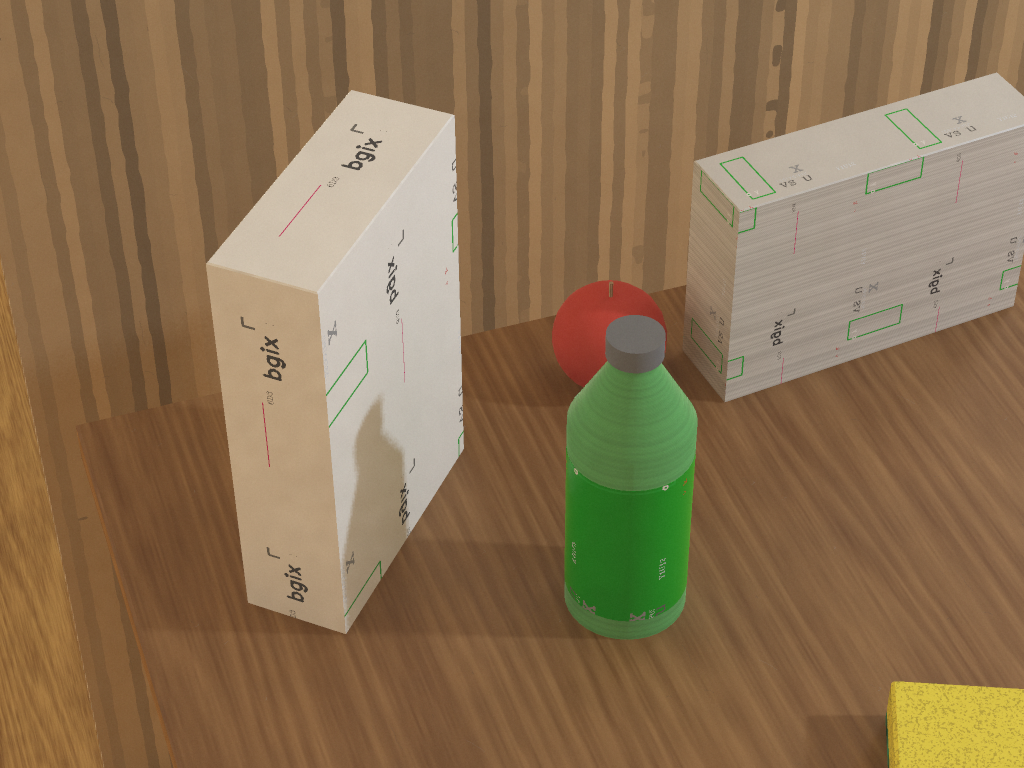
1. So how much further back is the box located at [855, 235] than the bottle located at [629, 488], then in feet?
0.6 ft
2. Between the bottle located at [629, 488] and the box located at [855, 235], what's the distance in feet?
0.9 ft
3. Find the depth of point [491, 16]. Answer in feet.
5.3 ft
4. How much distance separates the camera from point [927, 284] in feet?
4.5 ft
